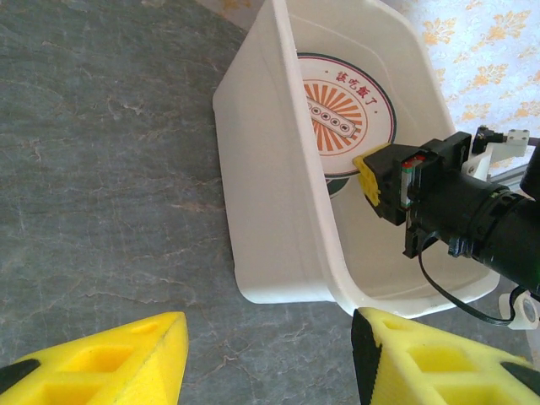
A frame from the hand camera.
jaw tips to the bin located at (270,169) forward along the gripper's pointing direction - 21.2 centimeters.
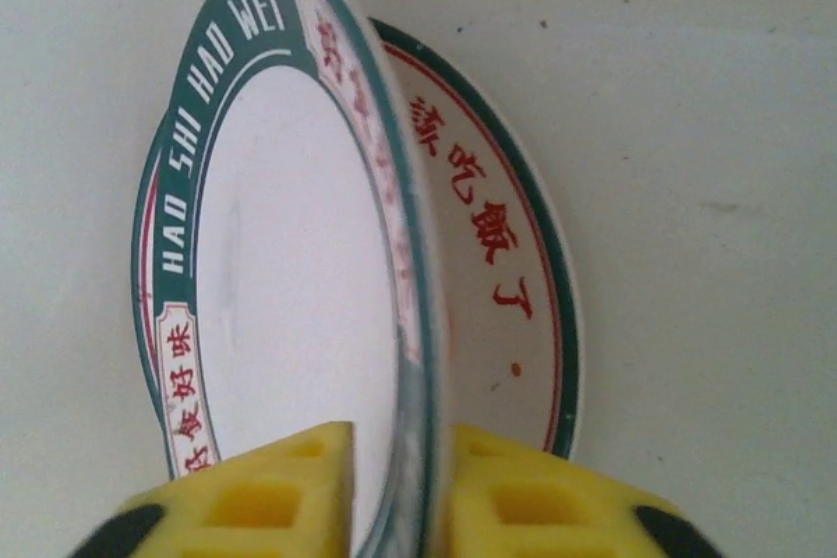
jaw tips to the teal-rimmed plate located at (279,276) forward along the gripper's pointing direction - 7.2 centimeters.
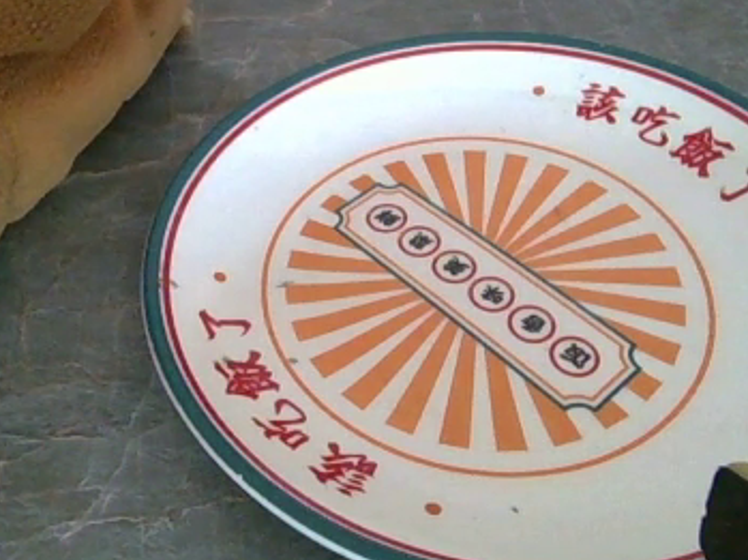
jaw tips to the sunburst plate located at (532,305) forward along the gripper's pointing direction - 11.0 centimeters.
